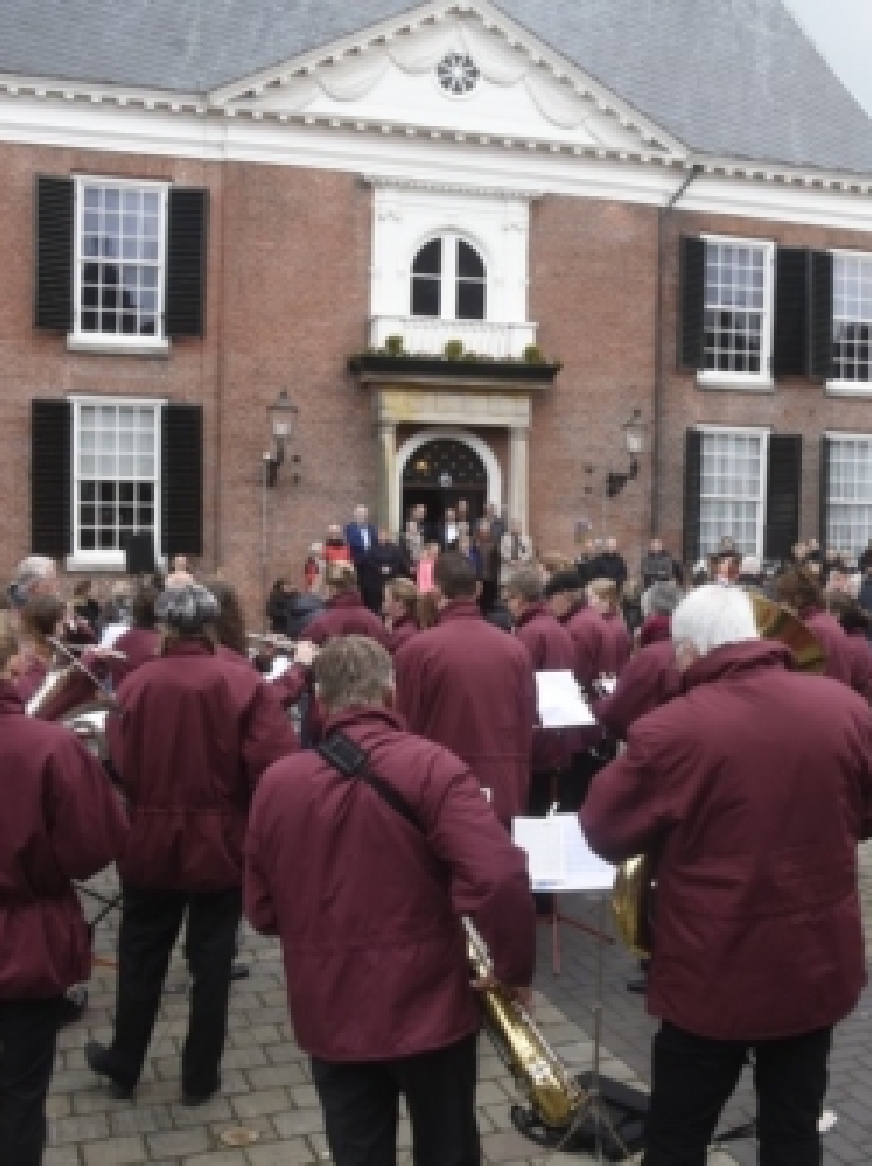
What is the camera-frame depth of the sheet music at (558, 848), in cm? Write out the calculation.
Opposite edges: (514, 819), (612, 887)
Physical span across the line of sight ~ 43.8 cm
Span in the image = sqrt((612 - 514)**2 + (887 - 819)**2) = 119 px
Focal length ~ 1350 px
Depth = focal length * physical span / span in the image = 1350 * 43.8 / 119 = 496.9 cm
